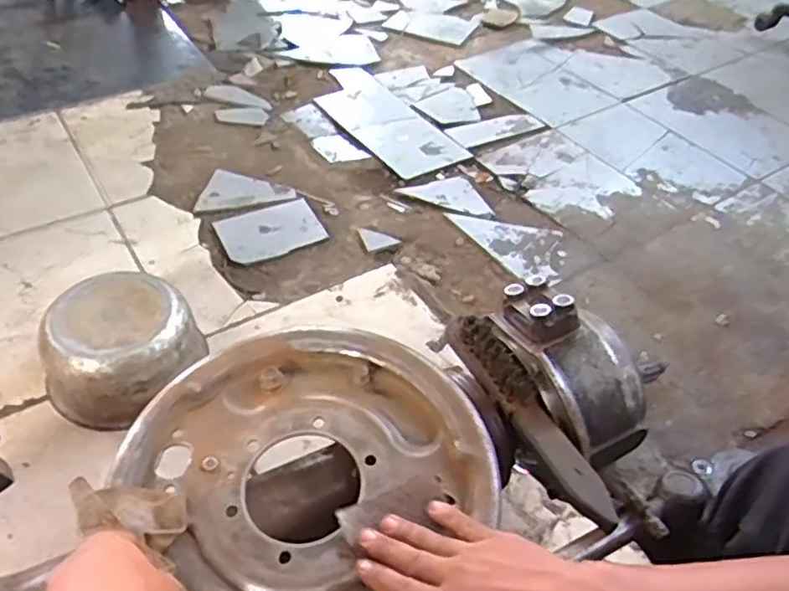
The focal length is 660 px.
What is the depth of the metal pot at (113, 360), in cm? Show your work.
Edges: (52, 405), (179, 290)
Actual size across the line of sight ≈ 25.2 cm
Apparent size = √((179 − 52)² + (405 − 290)²) = 171 px
Depth = focal length × actual size ÷ apparent size = 660 × 25.2 ÷ 171 = 97.3 cm
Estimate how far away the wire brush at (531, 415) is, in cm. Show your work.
Edges: (459, 316), (612, 529)
Actual size across the line of sight ≈ 22.9 cm
Apparent size = √((612 − 459)² + (529 − 316)²) = 262 px
Depth = focal length × actual size ÷ apparent size = 660 × 22.9 ÷ 262 = 57.7 cm
